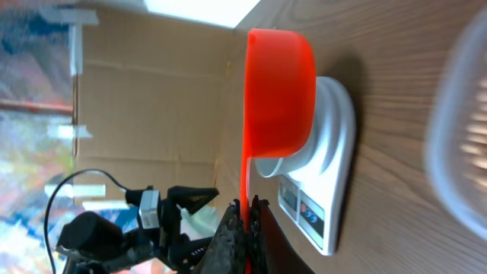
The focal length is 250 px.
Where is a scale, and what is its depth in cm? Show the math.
Position in the image: (312, 186)
Edge pixels: (303, 233), (330, 77)
Apparent size = √((330 − 303)² + (233 − 77)²) = 158 px
Physical size ≈ 21.8 cm
Depth = focal length × physical size ÷ apparent size = 250 × 21.8 ÷ 158 = 34.5 cm
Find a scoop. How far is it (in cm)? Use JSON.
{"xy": [275, 121], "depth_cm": 9.8}
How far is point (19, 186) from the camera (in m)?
0.998
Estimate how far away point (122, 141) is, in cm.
103.2
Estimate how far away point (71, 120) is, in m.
0.982
